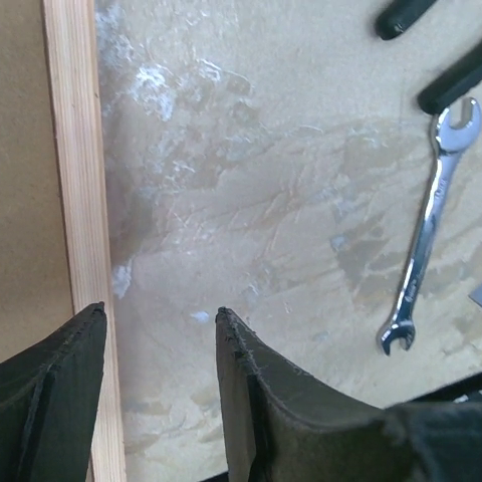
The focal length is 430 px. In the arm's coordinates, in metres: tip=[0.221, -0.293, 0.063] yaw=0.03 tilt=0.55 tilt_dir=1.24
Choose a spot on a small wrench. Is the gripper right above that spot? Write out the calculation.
Small wrench: at (454, 140)
Spot straight below the gripper: (143, 266)
Offset right in the image: about 0.146 m
Offset up in the image: about 0.054 m
Image right, in the arm's axes = (cos(yaw), sin(yaw)) = (cos(0.03), sin(0.03)) = (1.000, 0.030)
Image up, in the arm's axes = (-sin(yaw), cos(yaw)) = (-0.030, 1.000)
Move = offset right * image right + offset up * image up = 0.146 * (1.000, 0.030) + 0.054 * (-0.030, 1.000) = (0.144, 0.058) m
Goal = tip + move = (0.221, -0.293) + (0.144, 0.058) = (0.365, -0.235) m
Length of the move = sqrt(0.144^2 + 0.058^2) = 0.155 m
Lined up (within 0.02 m)? 0.155 >= 0.02, so no
